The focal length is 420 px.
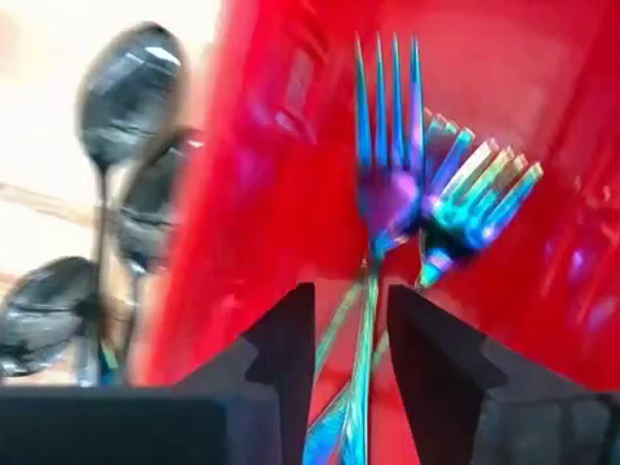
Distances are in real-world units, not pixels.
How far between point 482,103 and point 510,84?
0.01 m

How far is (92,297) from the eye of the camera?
0.735 ft

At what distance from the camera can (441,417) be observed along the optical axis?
73mm

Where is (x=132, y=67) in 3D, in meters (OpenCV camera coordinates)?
(-0.083, -0.077, 0.196)

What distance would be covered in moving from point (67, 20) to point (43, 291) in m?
0.14

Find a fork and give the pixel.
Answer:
(384,154)

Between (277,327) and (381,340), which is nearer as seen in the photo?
(277,327)

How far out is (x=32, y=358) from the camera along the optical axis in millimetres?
223

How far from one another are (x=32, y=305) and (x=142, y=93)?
0.13 m

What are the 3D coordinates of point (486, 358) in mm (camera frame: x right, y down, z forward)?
(28, 20, 67)

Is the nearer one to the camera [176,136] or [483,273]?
[483,273]

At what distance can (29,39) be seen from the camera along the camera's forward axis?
0.729 ft

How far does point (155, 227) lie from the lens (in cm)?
20.7

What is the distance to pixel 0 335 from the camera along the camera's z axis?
226mm

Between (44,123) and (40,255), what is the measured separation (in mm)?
73

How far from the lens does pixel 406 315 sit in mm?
89

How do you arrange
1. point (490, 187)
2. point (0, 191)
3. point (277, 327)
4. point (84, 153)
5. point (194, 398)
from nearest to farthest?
1. point (194, 398)
2. point (277, 327)
3. point (490, 187)
4. point (84, 153)
5. point (0, 191)

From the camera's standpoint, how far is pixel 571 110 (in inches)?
6.24
